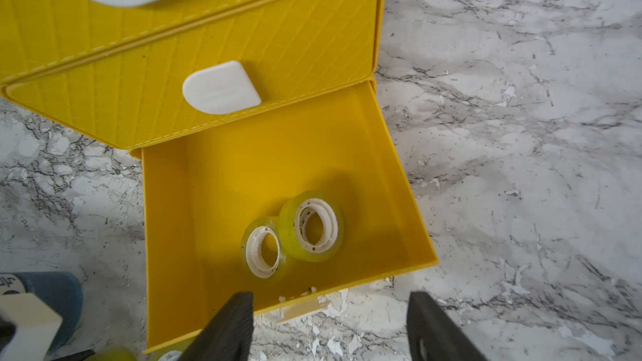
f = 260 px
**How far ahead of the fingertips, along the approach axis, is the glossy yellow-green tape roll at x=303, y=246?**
Approx. 75mm

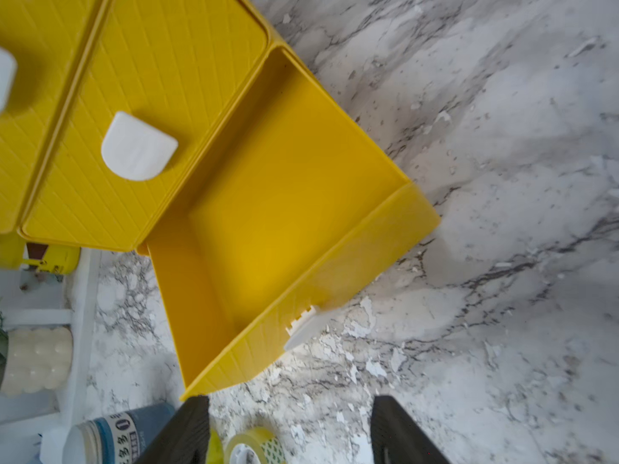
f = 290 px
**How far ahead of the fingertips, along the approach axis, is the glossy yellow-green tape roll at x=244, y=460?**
Approx. 70mm

